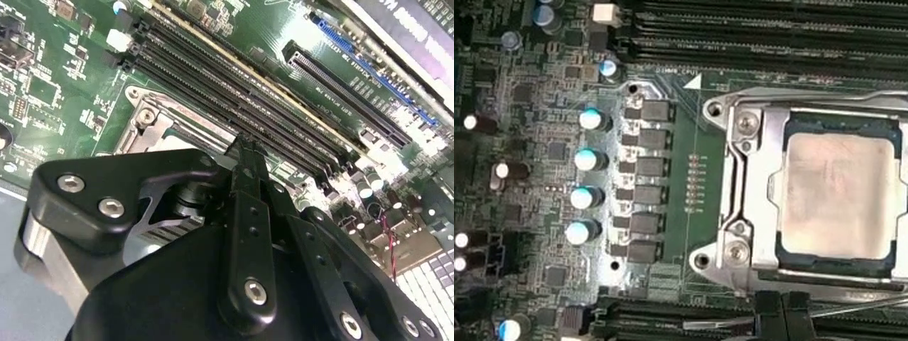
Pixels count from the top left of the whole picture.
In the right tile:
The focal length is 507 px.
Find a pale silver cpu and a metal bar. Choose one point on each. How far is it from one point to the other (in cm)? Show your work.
Pale silver cpu: at (837, 197), depth ≈ 17.8 cm
Metal bar: at (871, 97), depth ≈ 18.7 cm
Offset in the image plane ≈ 3.9 cm
Depth offset = 18.7 − 17.8 = 0.9 cm
Distance = √(offset in the image plane² + depth offset²) = √(3.9² + 0.9²) = 4.0 cm
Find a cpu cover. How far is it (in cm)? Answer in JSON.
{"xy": [751, 190], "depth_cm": 18.1}
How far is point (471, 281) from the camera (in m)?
0.18
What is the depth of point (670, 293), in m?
0.18
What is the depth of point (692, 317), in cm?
18.0
